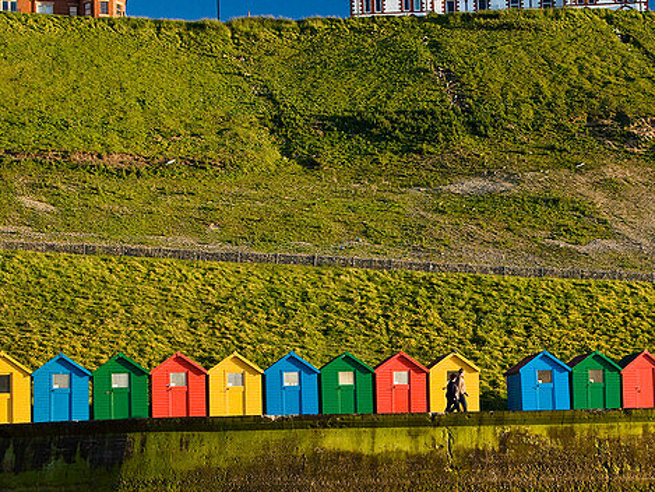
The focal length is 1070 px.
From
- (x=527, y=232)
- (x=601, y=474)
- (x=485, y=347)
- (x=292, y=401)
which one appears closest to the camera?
(x=601, y=474)

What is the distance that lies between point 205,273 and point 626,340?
67.3 feet

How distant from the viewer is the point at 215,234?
6301cm

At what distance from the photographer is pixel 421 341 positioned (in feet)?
141

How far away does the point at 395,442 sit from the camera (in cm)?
2166

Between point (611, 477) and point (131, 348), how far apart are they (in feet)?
80.7

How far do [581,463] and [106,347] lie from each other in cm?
2463

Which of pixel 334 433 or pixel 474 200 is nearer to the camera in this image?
pixel 334 433

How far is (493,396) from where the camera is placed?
1453 inches

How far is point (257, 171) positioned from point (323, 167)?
487cm

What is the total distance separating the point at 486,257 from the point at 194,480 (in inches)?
1541

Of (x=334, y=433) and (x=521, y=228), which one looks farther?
(x=521, y=228)

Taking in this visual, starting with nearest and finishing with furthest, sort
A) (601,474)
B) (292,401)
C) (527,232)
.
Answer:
(601,474)
(292,401)
(527,232)

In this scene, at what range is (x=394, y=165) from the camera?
80420mm

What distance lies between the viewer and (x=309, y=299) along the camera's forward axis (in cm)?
4864

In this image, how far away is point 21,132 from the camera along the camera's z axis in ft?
275

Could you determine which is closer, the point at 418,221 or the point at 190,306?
the point at 190,306

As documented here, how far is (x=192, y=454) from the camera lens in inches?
860

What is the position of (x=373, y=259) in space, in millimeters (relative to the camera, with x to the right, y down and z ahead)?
(2377, 689, 54745)

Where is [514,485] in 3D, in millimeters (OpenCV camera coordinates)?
(3807, 4895, 21356)

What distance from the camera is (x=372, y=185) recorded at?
7611 cm

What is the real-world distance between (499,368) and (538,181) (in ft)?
126

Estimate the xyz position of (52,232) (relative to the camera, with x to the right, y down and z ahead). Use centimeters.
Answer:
(-1519, -64, 6249)
